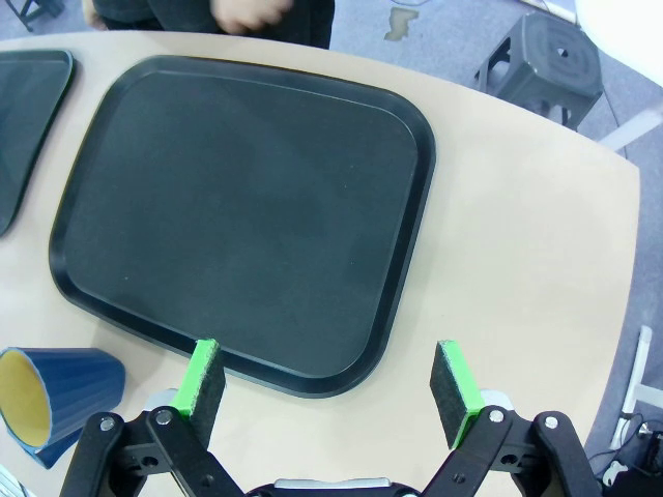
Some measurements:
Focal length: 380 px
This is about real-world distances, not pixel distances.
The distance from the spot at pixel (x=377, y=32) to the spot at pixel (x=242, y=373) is 141 cm.
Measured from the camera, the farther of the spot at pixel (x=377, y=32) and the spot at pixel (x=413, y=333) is the spot at pixel (x=377, y=32).
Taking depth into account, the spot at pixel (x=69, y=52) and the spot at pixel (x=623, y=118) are 181 cm apart.
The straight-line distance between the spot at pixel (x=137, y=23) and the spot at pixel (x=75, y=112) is 15 cm.
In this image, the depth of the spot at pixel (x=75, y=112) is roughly 34 cm.
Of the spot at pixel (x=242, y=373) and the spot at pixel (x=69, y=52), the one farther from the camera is the spot at pixel (x=69, y=52).
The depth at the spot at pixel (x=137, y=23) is 37 cm.
